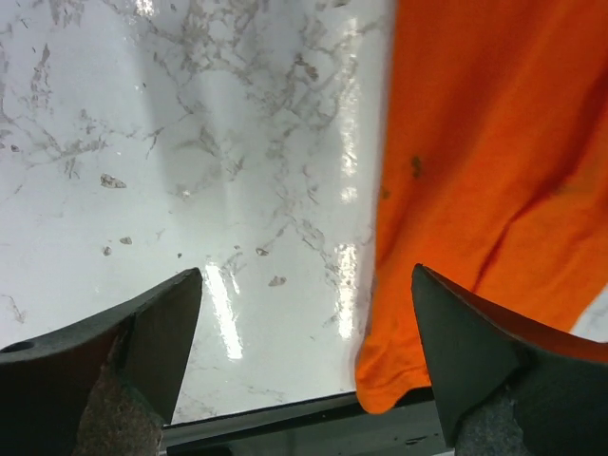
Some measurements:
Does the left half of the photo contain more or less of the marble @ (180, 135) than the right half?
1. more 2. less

1

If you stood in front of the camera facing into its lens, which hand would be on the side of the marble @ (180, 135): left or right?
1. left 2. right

2

